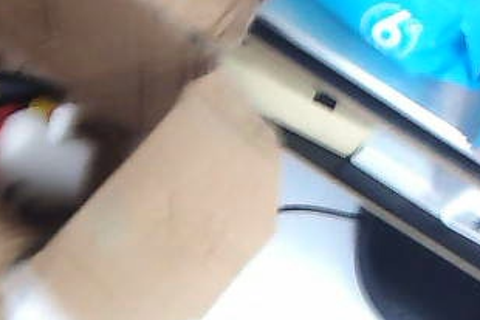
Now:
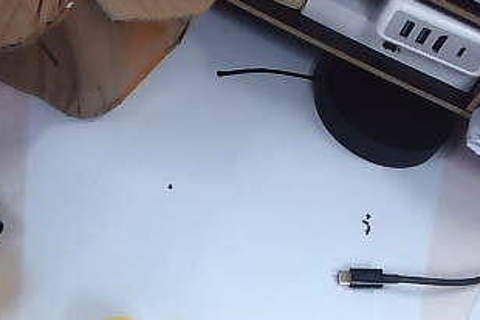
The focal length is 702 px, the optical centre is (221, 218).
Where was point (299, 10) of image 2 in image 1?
[348, 158]
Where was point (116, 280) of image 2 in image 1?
out of view
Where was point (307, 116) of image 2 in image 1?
[342, 276]
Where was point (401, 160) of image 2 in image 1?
out of view
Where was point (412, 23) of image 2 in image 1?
out of view
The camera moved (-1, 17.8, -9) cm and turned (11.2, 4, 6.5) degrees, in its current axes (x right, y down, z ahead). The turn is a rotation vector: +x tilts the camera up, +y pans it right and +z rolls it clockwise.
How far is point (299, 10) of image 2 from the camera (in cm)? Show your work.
Match in image 1: (348, 158)
Lens distortion: small
With the camera's turn undone = (348, 158) rotated by (-11.2, -4, -6.5) degrees = (298, 284)
Shift in y = 284 - 10 = 274 px
Pixels from centre = 284 - 218 = 66 px
Depth = (focal length × move down - pixels from centre × move ahead) / shift = (702 × 17.8 - 66 × (-9)) / 274 = (12495.6 - (-594)) / 274 = 13089.6 / 274 = 47.8 cm
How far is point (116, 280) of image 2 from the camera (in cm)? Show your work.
Match in image 1: out of view, so can't triangulate
Estimated depth ≈ 38.3 cm
